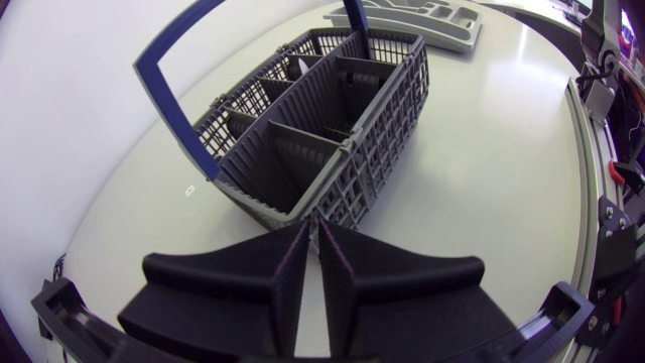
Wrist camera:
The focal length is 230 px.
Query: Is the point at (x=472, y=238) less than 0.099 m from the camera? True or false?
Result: False
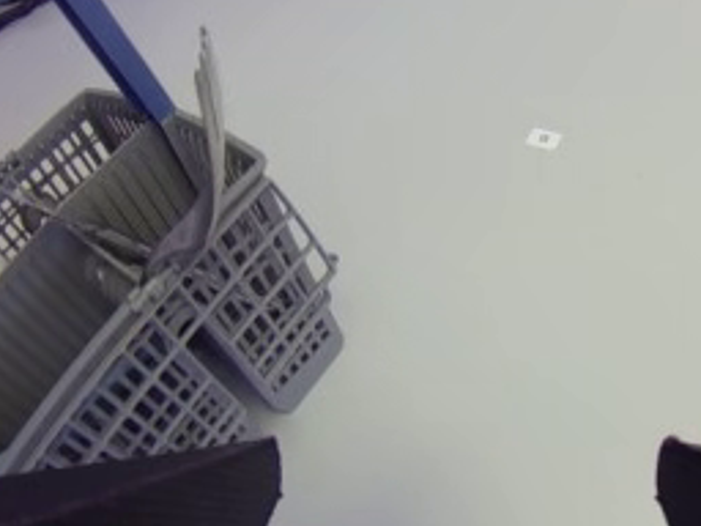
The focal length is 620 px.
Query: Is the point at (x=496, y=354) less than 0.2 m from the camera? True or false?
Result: False
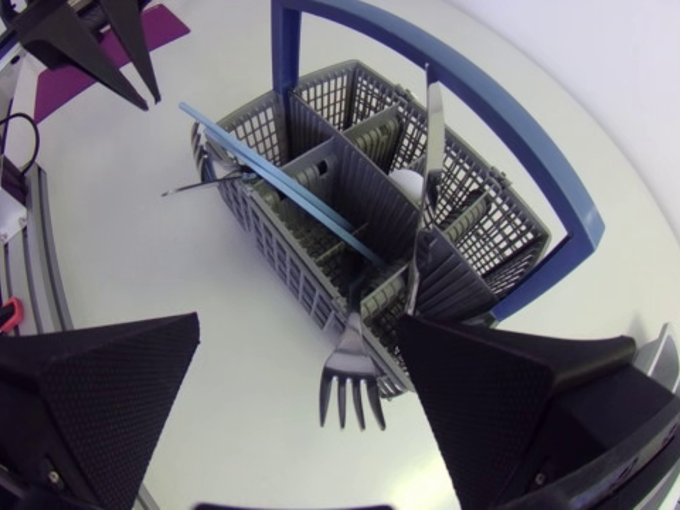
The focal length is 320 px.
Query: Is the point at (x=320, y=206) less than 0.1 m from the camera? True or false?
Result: False
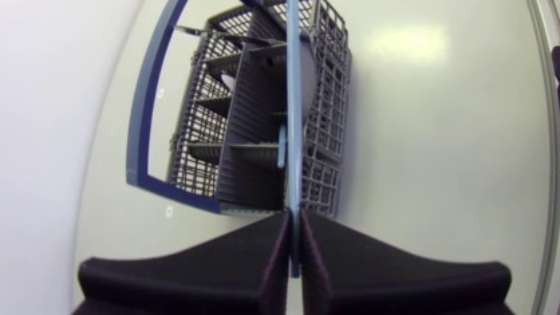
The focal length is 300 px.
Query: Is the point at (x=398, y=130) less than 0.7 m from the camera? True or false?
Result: True
